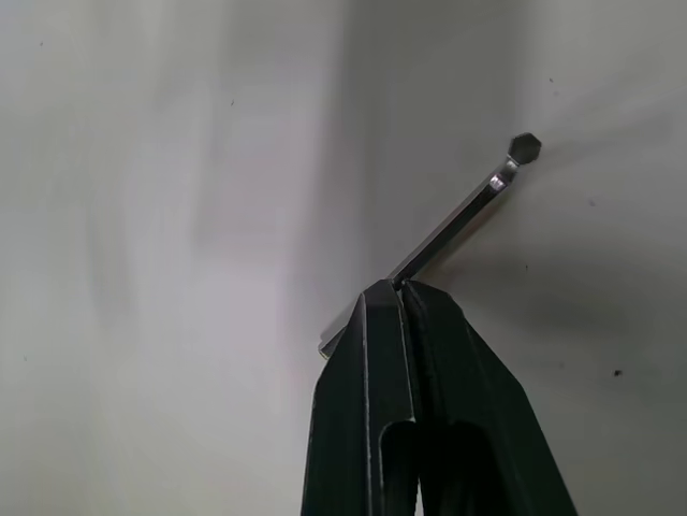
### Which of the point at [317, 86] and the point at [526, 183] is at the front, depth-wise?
point at [526, 183]

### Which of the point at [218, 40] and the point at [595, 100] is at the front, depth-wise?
point at [595, 100]

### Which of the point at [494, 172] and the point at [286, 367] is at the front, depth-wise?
point at [494, 172]

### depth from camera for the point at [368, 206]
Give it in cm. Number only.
11.1

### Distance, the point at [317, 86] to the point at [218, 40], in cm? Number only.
3.6

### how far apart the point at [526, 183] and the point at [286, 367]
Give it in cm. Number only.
7.9

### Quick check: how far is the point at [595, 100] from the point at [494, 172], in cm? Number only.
2.5

